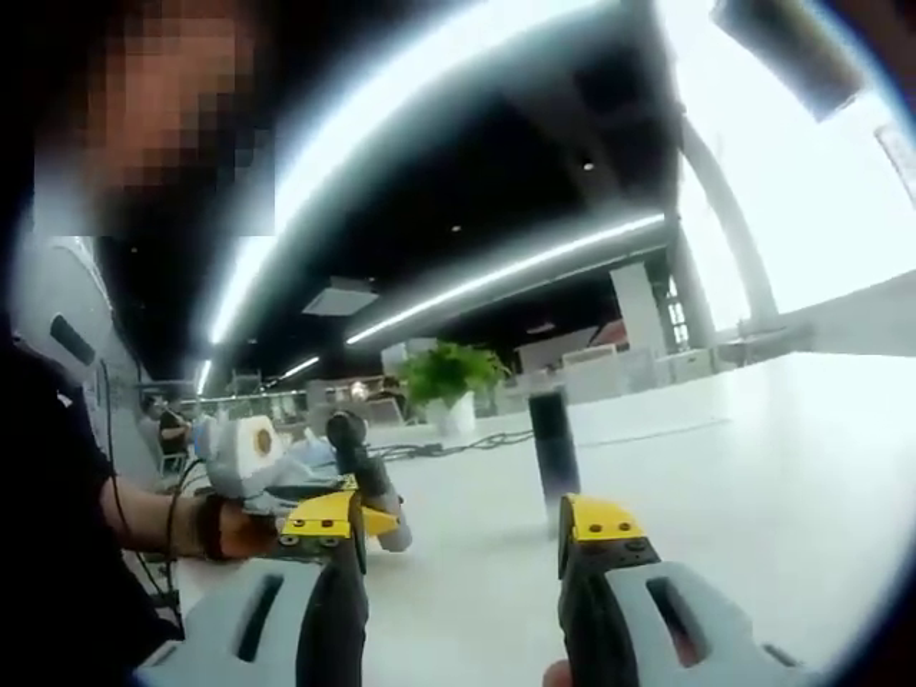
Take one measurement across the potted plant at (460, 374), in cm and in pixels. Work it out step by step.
Actual size ≈ 27.1 cm
Edge pixels: (425, 410), (484, 351)
Size in the image = √((484 - 425)² + (410 - 351)²) = 83 px
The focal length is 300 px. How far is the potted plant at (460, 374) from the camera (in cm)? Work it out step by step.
Depth = focal length × actual size / size in the image = 300 × 27.1 / 83 = 98.0 cm
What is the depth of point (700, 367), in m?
2.043
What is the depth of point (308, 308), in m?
3.813
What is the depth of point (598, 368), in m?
1.304
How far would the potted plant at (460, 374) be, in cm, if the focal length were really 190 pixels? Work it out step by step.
Depth = focal length × actual size / size in the image = 190 × 27.1 / 83 = 62.0 cm
